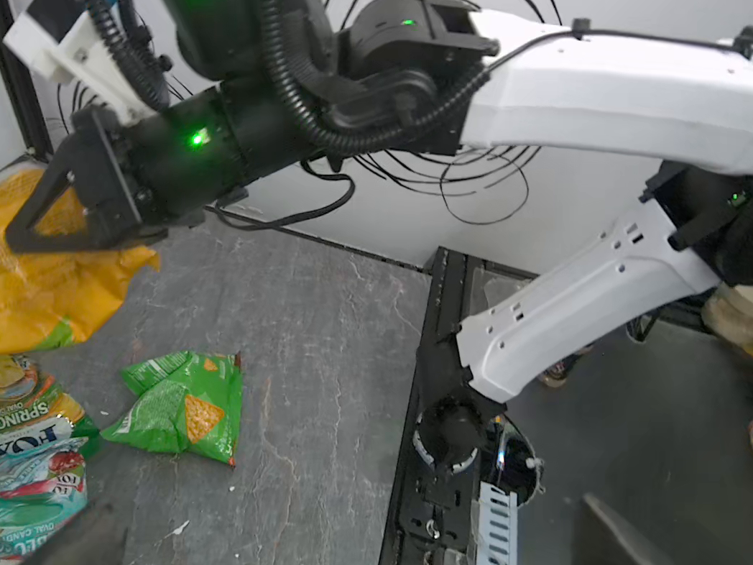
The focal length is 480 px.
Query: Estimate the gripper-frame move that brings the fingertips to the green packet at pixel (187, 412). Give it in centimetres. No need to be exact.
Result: Left by 16 cm; down by 27 cm; forward by 29 cm
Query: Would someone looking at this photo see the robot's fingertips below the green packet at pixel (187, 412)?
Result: Yes
